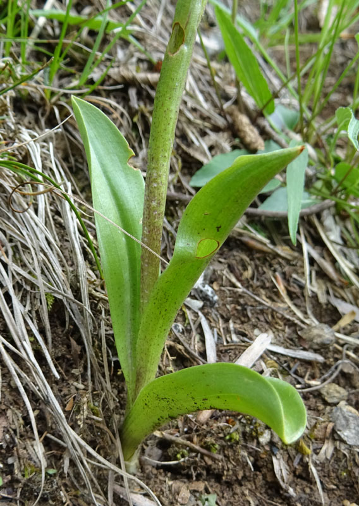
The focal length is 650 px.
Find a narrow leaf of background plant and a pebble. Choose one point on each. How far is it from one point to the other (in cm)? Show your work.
Narrow leaf of background plant: at (244, 62), depth ≈ 24.7 cm
Pebble: at (318, 336), depth ≈ 22.7 cm
Difference in the image plane ≈ 10.3 cm
Depth difference = 24.7 - 22.7 = 2.0 cm
Straight-line distance = √(difference in the image plane² + depth difference²) = √(10.3² + 2.0²) = 10.5 cm
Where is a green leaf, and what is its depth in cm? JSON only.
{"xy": [125, 214], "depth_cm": 18.6}
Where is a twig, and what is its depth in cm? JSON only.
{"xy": [188, 444], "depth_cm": 19.6}
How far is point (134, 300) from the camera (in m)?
0.186
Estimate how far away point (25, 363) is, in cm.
18.1
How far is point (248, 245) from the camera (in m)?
0.244
